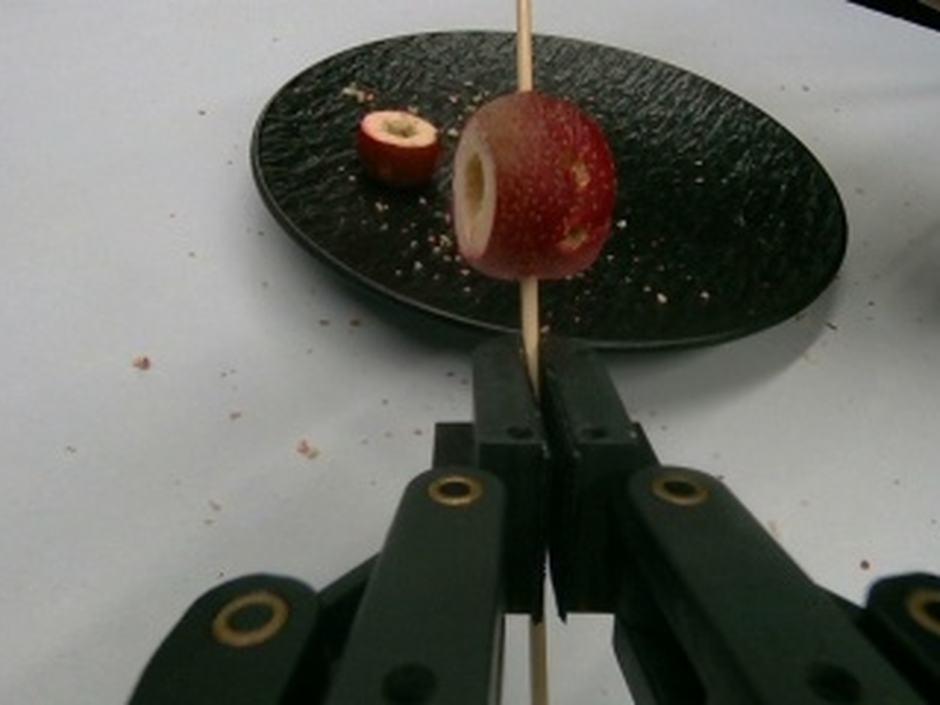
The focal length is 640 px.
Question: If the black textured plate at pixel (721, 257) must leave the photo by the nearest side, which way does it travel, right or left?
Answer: right

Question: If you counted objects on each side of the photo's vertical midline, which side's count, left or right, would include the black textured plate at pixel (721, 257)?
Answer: right

